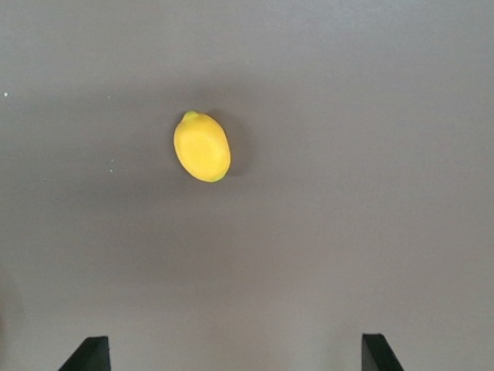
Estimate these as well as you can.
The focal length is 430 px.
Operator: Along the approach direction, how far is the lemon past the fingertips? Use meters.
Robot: 0.355 metres
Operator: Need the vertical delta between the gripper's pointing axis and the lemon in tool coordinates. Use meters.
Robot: up by 0.070 metres
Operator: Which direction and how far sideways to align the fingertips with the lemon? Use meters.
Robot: left by 0.060 metres
